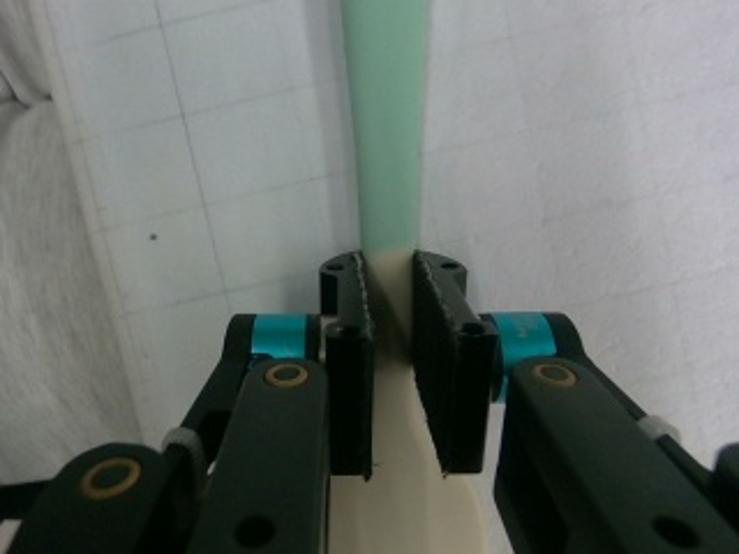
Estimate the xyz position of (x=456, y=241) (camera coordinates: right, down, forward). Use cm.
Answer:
(1.9, -0.8, 11.1)

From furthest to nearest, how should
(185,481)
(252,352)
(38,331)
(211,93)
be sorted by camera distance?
(38,331), (211,93), (252,352), (185,481)

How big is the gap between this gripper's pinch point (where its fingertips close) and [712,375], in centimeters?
7.6

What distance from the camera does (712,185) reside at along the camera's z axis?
0.113 metres

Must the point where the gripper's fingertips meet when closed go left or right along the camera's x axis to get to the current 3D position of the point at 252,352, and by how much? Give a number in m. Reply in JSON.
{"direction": "left", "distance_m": 0.020}

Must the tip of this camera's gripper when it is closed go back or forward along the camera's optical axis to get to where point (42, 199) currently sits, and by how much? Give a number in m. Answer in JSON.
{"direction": "forward", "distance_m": 0.079}

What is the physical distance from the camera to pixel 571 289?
0.372 ft

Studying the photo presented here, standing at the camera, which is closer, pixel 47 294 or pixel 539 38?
pixel 539 38

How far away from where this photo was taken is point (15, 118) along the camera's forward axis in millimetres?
215

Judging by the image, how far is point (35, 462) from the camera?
0.190m

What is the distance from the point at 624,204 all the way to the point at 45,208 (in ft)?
0.656

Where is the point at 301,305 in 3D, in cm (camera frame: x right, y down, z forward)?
(-1.5, 0.6, 11.1)

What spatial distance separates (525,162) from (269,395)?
77 mm

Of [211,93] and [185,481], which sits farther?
[211,93]

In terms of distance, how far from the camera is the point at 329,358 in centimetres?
7.4

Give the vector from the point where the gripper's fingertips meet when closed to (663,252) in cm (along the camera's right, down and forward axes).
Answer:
(6.3, -1.2, 0.1)

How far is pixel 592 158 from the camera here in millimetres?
111

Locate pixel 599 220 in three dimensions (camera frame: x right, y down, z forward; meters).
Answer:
(0.050, -0.012, 0.113)

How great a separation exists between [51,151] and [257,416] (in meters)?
0.200

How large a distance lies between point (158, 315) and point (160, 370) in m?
0.013

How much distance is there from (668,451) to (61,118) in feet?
0.415

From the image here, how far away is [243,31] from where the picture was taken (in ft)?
0.349

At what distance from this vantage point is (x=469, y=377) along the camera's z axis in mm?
74

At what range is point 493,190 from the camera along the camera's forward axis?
111mm

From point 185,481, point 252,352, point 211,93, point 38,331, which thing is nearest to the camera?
point 185,481

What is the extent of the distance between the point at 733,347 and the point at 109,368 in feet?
0.633

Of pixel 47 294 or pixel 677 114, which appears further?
pixel 47 294
